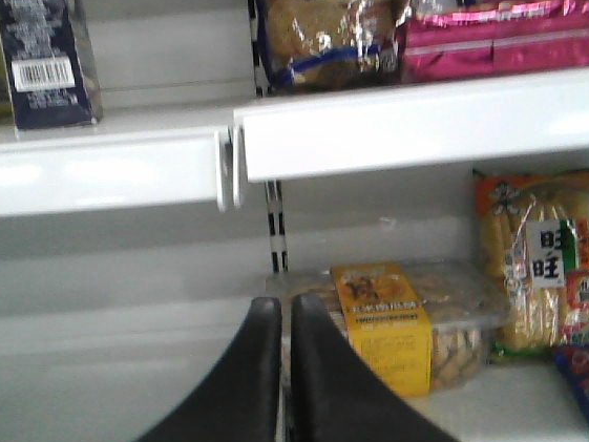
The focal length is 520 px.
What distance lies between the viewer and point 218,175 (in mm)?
223

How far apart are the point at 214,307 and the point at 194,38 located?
30.9 cm

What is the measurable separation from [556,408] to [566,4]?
0.347 metres

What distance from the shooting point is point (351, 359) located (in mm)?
89

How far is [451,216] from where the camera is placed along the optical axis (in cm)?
59.4

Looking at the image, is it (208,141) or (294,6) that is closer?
(208,141)

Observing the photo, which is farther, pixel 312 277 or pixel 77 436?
pixel 312 277

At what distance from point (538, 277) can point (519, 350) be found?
0.075 meters

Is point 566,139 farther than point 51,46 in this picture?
No

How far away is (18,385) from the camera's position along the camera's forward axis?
0.578 metres

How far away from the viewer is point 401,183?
58.4cm

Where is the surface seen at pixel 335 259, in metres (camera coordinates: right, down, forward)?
(0.048, 0.045, 0.611)

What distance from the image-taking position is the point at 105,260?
61.1 cm

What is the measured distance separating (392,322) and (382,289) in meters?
0.062

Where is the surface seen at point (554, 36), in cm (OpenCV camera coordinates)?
(14.6, -10.4, 29.5)

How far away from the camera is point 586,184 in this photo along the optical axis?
0.548 metres

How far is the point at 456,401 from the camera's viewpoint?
48.9cm

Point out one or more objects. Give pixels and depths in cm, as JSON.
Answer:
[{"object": "snack bag", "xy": [545, 258], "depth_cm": 53.9}]
